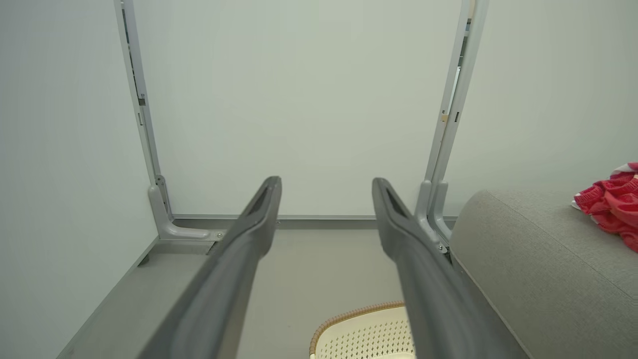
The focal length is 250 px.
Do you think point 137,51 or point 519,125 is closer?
point 137,51

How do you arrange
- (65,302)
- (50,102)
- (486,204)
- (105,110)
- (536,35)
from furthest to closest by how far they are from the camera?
1. (536,35)
2. (486,204)
3. (105,110)
4. (65,302)
5. (50,102)

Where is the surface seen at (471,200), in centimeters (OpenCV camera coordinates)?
(44.1, 8.3, 69.5)

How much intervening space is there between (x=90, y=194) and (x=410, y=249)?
68.0 cm

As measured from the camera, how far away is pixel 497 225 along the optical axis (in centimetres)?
57.9

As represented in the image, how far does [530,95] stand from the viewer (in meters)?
0.83

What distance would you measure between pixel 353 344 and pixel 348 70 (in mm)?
731

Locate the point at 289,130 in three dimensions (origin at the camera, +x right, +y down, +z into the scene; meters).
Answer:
(-0.094, -0.137, 0.816)

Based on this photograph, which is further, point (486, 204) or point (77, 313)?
point (486, 204)

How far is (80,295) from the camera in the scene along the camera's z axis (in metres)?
0.49

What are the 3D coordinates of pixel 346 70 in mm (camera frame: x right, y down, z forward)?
(89, -318, 761)

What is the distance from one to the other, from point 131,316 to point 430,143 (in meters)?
1.04

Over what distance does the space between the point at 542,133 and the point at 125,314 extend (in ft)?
4.83

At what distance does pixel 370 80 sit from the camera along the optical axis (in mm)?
778

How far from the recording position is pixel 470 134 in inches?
34.22

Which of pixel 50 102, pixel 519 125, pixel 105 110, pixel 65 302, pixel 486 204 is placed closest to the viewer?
pixel 50 102

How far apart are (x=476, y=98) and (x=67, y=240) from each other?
1165mm

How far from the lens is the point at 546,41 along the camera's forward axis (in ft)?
2.51

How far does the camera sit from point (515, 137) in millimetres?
885

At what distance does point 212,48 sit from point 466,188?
40.14 inches

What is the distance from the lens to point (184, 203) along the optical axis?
0.89 metres

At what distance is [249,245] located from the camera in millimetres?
77
